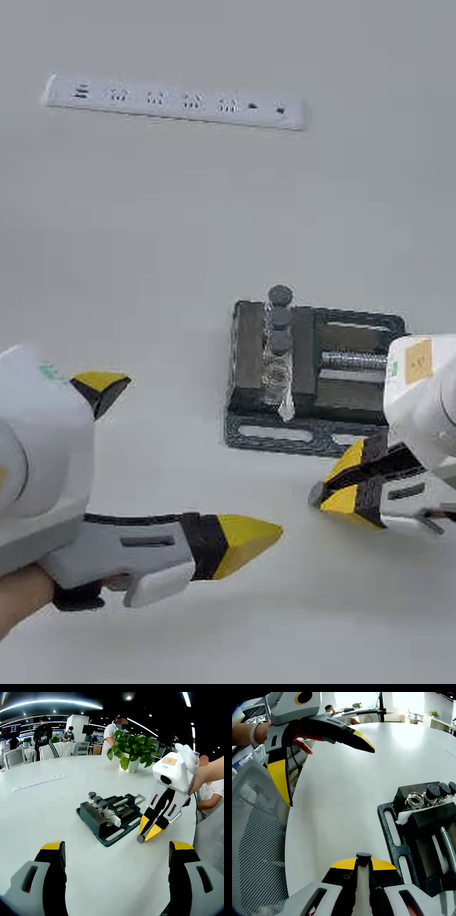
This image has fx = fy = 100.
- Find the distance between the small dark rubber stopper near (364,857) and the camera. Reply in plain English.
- The small dark rubber stopper near (364,857) has a depth from the camera of 0.109 metres.
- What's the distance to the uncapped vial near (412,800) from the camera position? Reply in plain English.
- From the viewpoint of this photo, the uncapped vial near (412,800) is 0.102 metres away.
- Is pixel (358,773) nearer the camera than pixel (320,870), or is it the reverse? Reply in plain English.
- Between pixel (358,773) and pixel (320,870), the lens is nearest to pixel (320,870).
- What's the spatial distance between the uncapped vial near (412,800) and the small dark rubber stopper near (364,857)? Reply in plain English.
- The straight-line distance between the uncapped vial near (412,800) and the small dark rubber stopper near (364,857) is 0.088 metres.
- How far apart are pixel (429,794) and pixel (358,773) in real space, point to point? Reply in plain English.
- The real-world distance between pixel (429,794) and pixel (358,773) is approximately 0.161 metres.
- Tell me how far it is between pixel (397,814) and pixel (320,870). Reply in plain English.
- Measured point to point, pixel (397,814) and pixel (320,870) are 0.139 metres apart.
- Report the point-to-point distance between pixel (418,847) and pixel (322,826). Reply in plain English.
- The real-world distance between pixel (418,847) and pixel (322,826) is approximately 0.143 metres.
